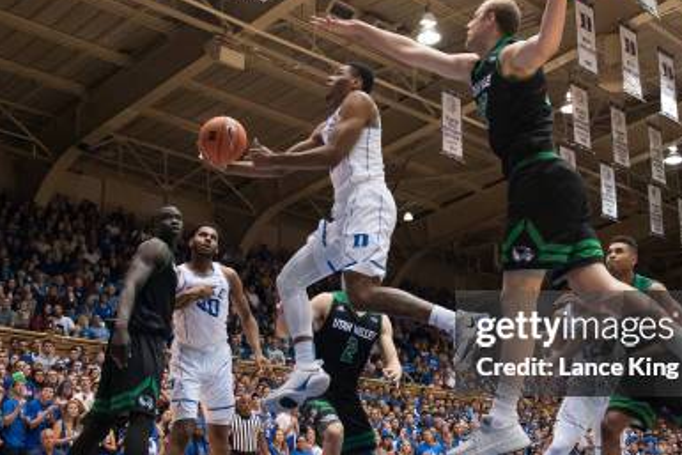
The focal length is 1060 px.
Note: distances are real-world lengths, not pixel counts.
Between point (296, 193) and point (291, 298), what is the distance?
835 inches

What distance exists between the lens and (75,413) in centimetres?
1200

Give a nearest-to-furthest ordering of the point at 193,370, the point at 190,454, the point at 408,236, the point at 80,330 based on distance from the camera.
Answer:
1. the point at 193,370
2. the point at 190,454
3. the point at 80,330
4. the point at 408,236

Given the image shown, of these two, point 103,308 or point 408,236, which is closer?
point 103,308

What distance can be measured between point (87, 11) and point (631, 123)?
1368 cm

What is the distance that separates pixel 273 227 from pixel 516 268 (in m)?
25.5

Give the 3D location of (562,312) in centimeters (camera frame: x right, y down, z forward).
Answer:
(193, 74, 919)

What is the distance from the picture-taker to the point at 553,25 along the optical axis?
4521 millimetres

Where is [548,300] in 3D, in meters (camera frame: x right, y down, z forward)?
(4.73, 1.66, 24.06)

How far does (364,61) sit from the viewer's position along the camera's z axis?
74.8ft

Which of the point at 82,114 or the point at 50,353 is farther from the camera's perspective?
the point at 82,114

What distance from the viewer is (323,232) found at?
5549 mm

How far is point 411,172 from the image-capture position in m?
28.4

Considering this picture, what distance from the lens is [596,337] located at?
8.31m

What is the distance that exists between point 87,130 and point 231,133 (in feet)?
58.6

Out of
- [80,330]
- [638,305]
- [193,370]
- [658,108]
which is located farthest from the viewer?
[658,108]

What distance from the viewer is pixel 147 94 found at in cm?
2112

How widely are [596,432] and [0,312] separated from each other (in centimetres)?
1219

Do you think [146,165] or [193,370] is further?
[146,165]

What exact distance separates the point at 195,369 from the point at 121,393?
121 centimetres

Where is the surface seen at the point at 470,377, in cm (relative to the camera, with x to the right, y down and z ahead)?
(290, 337, 2367)

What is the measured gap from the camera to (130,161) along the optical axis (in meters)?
26.7

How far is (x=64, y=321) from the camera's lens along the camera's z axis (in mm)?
17849
